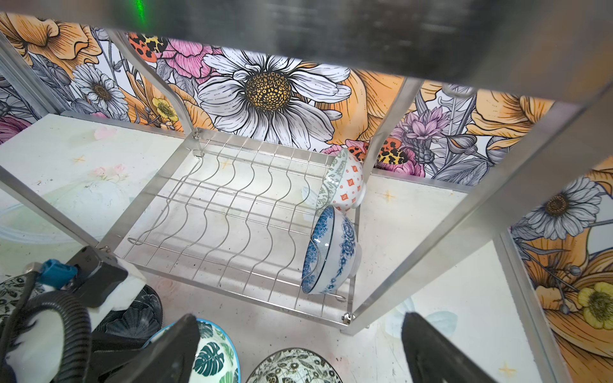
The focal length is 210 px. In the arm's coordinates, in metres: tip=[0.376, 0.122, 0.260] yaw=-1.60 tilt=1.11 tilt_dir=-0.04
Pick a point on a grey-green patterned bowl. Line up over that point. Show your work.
Grey-green patterned bowl: pixel (294, 364)
Spot straight below the gripper: (291, 356)
Offset right in the image ≈ 0.003 m
Offset up in the image ≈ -0.007 m
Image right, in the arm's axes = (cos(yaw), sin(yaw)) = (cos(-1.60), sin(-1.60)) = (-0.029, -1.000)
Image up, in the arm's axes = (-sin(yaw), cos(yaw)) = (1.000, -0.029)
Move = offset right × image right + offset up × image up = 0.003 × (-0.029, -1.000) + (-0.007) × (1.000, -0.029) = (-0.007, -0.003) m
Target = tip + move = (0.376, 0.122) + (-0.007, -0.003) = (0.369, 0.119) m
Distance to move = √((-0.007)² + (-0.003)²) = 0.008 m
Lined up to begin with (within 0.02 m)? 0.008 < 0.02, so yes
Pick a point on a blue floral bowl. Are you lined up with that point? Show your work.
Blue floral bowl: pixel (333, 258)
Spot straight below the gripper: (291, 356)
Offset right in the image ≈ 0.044 m
Offset up in the image ≈ 0.082 m
Image right, in the arm's axes = (cos(yaw), sin(yaw)) = (cos(-1.60), sin(-1.60)) = (-0.029, -1.000)
Image up, in the arm's axes = (-sin(yaw), cos(yaw)) = (1.000, -0.029)
Move = offset right × image right + offset up × image up = 0.044 × (-0.029, -1.000) + 0.082 × (1.000, -0.029) = (0.081, -0.046) m
Target = tip + move = (0.376, 0.122) + (0.081, -0.046) = (0.457, 0.076) m
Distance to move = √(0.081² + (-0.046)²) = 0.093 m
Lined up (within 0.02 m)? 0.093 ≥ 0.02, so no
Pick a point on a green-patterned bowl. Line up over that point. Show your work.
Green-patterned bowl: pixel (215, 367)
Spot straight below the gripper: (291, 356)
Offset right in the image ≈ -0.093 m
Offset up in the image ≈ -0.009 m
Image right, in the arm's axes = (cos(yaw), sin(yaw)) = (cos(-1.60), sin(-1.60)) = (-0.029, -1.000)
Image up, in the arm's axes = (-sin(yaw), cos(yaw)) = (1.000, -0.029)
Move = offset right × image right + offset up × image up = -0.093 × (-0.029, -1.000) + (-0.009) × (1.000, -0.029) = (-0.006, 0.093) m
Target = tip + move = (0.376, 0.122) + (-0.006, 0.093) = (0.370, 0.215) m
Distance to move = √((-0.006)² + 0.093²) = 0.093 m
Lined up to begin with (within 0.02 m)? 0.093 ≥ 0.02, so no
